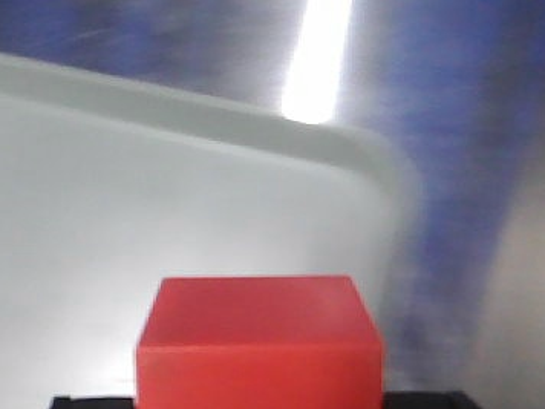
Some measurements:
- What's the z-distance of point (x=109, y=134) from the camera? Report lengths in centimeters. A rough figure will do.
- About 28 cm from the camera.
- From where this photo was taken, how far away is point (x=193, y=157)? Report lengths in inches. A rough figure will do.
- Approximately 11 in.
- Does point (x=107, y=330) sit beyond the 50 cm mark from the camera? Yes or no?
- No.
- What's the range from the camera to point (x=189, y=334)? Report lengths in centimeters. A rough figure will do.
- It's about 11 cm away.
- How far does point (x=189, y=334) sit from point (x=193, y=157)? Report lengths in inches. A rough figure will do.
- ~7 in
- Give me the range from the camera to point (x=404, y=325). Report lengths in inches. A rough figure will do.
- Point (x=404, y=325) sits about 10 in away.
